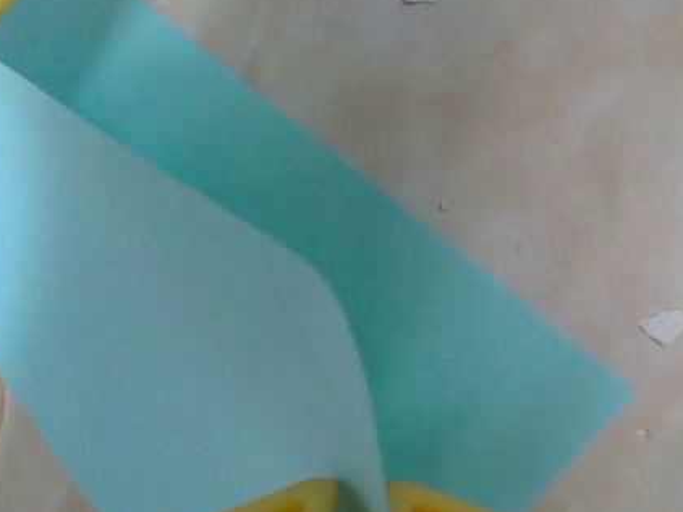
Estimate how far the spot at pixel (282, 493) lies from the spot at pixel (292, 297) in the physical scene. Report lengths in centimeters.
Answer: About 5.2 cm
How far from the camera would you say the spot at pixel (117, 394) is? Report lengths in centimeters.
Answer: About 15.7 cm
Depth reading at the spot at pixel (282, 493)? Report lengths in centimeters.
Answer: About 8.3 cm
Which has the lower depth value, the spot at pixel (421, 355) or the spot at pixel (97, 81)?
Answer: The spot at pixel (421, 355)
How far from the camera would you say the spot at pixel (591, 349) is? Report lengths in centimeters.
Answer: About 11.3 cm
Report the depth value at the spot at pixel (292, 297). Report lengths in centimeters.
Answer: About 12.9 cm
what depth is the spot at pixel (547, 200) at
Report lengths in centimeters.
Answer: About 11.7 cm
